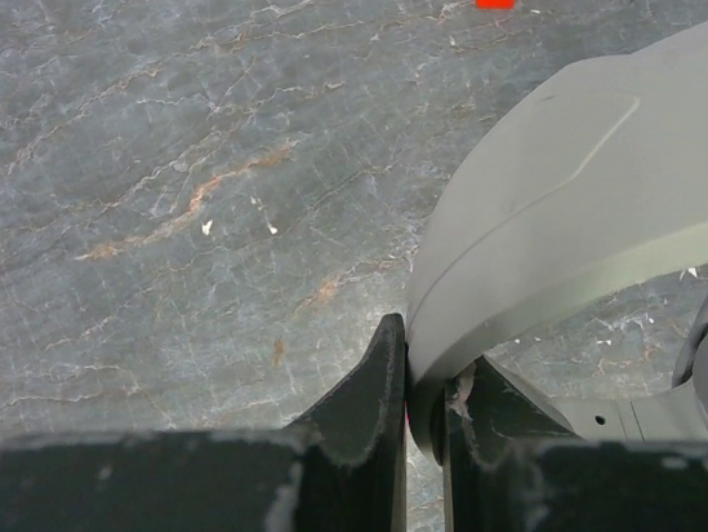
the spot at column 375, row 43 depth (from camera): 0.383 meters
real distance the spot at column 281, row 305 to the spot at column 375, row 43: 0.193 meters
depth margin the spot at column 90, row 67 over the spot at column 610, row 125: 0.339 meters
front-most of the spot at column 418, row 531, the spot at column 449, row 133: The spot at column 418, row 531
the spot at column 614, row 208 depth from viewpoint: 0.078 meters
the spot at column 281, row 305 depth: 0.400 meters
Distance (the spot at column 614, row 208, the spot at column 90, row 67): 0.437 meters
